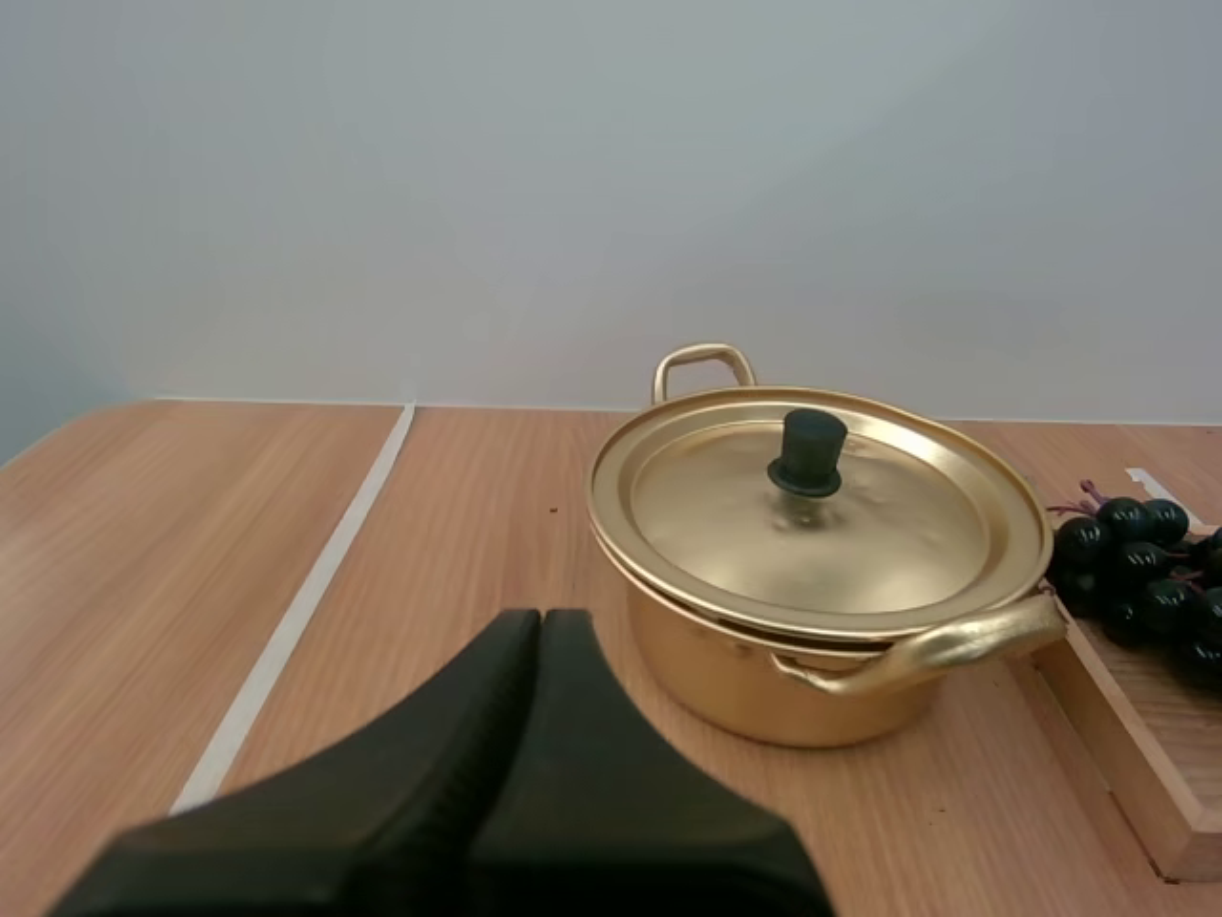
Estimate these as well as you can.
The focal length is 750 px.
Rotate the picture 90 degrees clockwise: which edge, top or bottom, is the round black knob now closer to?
Bottom
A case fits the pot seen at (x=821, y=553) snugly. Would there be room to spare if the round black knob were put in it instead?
Yes
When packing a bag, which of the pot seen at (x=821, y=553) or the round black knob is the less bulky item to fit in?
The round black knob
